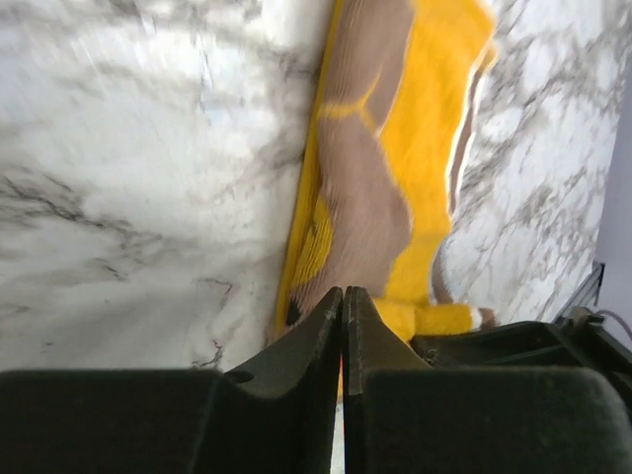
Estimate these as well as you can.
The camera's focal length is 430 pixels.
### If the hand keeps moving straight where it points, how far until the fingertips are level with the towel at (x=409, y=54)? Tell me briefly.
It's 11.8 cm.

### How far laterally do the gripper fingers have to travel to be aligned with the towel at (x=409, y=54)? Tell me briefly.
Looks like 2.9 cm to the right.

